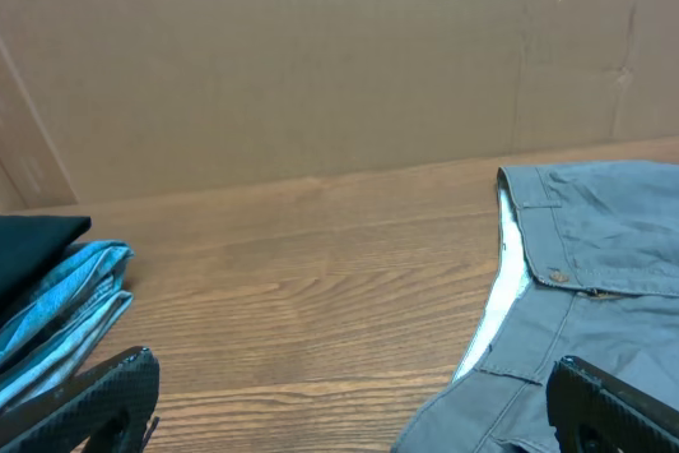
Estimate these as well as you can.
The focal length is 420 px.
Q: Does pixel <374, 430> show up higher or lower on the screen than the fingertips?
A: Lower
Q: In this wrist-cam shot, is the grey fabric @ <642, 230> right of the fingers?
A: Yep
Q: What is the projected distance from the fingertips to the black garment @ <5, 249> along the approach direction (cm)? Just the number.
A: 21.1
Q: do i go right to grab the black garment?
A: Nope
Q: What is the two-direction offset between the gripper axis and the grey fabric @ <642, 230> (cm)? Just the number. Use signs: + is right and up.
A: [27.5, -10.6]
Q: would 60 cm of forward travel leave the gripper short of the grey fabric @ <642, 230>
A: Nope
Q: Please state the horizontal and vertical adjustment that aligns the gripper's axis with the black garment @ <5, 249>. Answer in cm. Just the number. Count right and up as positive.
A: [-27.8, -8.8]
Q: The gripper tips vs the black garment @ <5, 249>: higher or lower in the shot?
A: Lower
